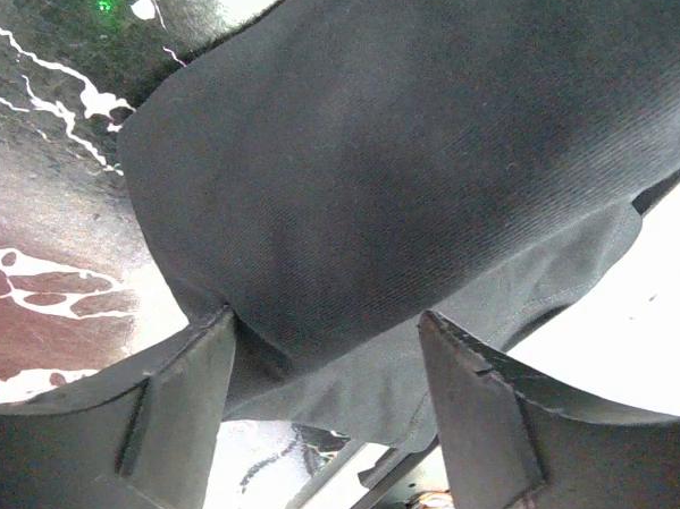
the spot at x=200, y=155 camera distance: 0.129 m.
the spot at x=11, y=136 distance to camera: 0.133 m.
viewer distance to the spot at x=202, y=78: 0.130 m.
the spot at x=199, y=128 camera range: 0.129 m.
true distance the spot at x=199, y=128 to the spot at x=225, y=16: 0.035 m.
